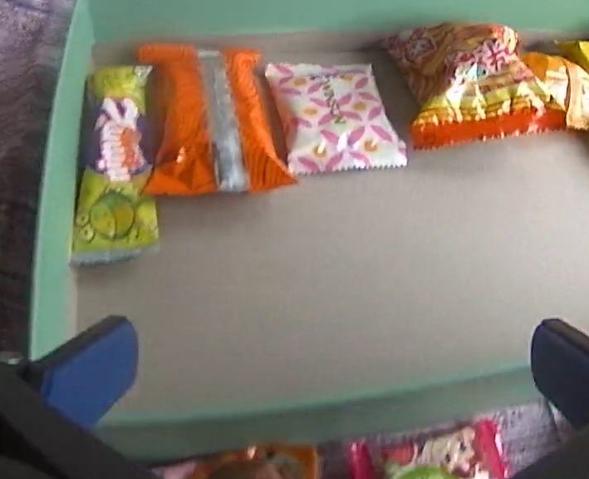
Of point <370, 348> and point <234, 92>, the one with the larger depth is point <234, 92>.
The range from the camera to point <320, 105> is 32 cm.
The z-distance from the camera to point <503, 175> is 32 cm.
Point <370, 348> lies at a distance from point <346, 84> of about 15 cm.
